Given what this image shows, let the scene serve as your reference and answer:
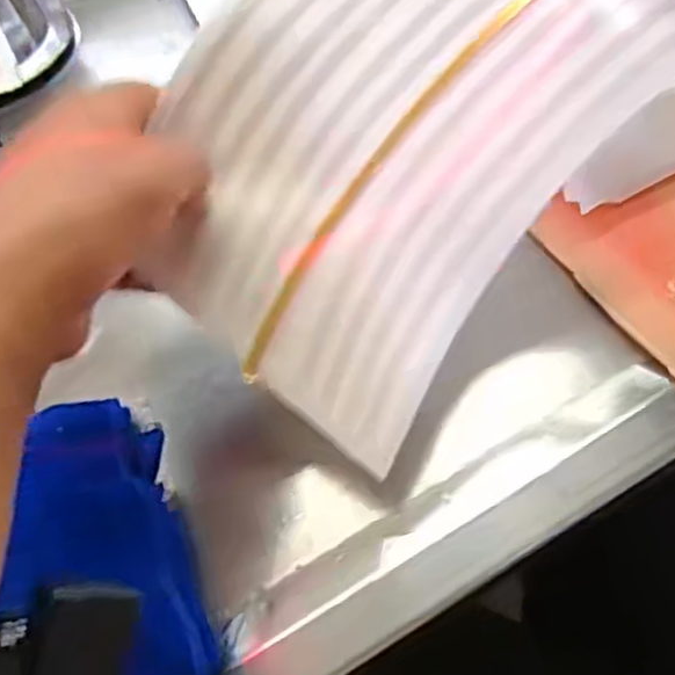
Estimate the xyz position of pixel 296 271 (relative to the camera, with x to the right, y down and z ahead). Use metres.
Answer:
(-0.015, -0.027, 0.341)

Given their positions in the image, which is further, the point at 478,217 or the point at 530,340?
the point at 530,340

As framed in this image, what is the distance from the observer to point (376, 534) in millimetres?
346

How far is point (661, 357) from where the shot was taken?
0.35m

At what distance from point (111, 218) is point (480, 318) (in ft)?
0.70

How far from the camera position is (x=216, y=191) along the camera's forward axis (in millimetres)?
338

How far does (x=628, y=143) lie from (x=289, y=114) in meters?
0.17

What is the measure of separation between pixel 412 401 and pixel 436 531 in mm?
54

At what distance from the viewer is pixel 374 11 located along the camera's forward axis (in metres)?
0.35

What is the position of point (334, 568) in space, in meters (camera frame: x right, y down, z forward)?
(0.000, 0.092, 0.342)

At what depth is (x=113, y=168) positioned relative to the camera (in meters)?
0.27

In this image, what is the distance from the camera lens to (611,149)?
15.38 inches

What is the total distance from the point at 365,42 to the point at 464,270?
10.5 cm

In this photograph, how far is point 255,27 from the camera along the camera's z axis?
34.5 centimetres

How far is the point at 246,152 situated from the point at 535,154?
0.389 feet

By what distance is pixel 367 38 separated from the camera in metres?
0.35

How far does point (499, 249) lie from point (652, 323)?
0.260 feet

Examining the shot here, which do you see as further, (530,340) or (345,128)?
(530,340)

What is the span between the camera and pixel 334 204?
34.7cm

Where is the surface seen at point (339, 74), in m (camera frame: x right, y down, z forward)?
(0.002, -0.111, 0.350)
